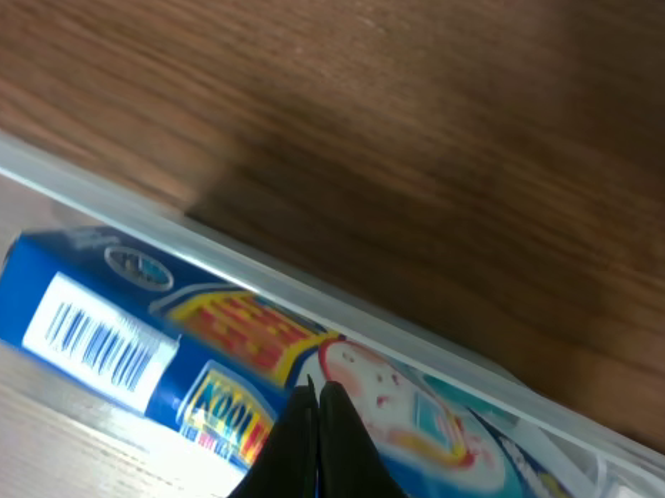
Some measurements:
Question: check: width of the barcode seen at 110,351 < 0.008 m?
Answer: No

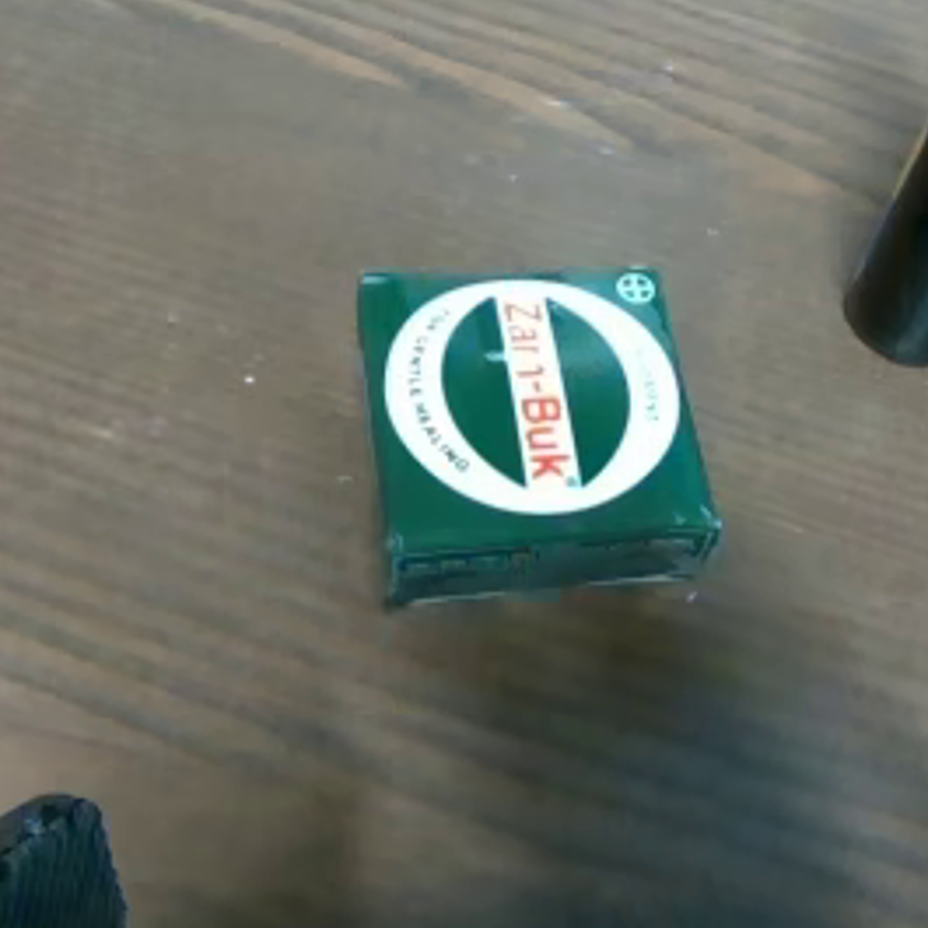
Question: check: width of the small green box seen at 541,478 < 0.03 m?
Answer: No

